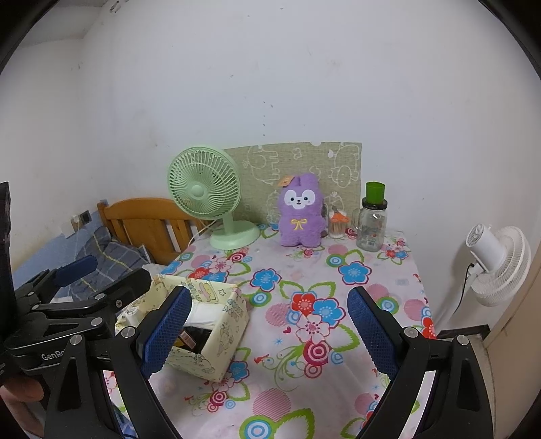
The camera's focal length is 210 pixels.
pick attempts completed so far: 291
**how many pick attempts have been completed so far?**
291 pick attempts

**Give an estimate of the distance between the surface at (252, 115) and the table near (338, 270). (Unit: inches)**
~20.8 inches

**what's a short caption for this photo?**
gripper over a flowery tablecloth

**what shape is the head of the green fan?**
the green fan's head is round.

**Please compare the table near (338, 270) and the surface at (134, 297) and say which is nearer to the camera.**
The surface at (134, 297)

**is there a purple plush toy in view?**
yes, there's a purple plush toy near the back of the table.

